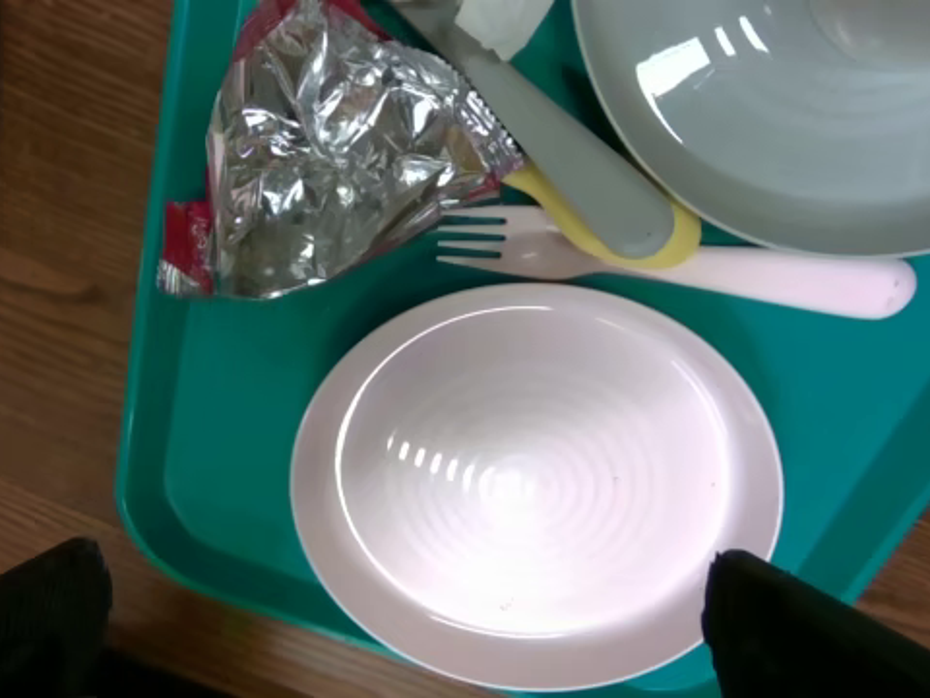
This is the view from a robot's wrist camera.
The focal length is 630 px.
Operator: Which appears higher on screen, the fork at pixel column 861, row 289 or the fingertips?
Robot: the fork at pixel column 861, row 289
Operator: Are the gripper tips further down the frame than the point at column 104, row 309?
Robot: yes
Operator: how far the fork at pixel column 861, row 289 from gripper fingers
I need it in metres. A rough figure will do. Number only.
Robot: 0.20
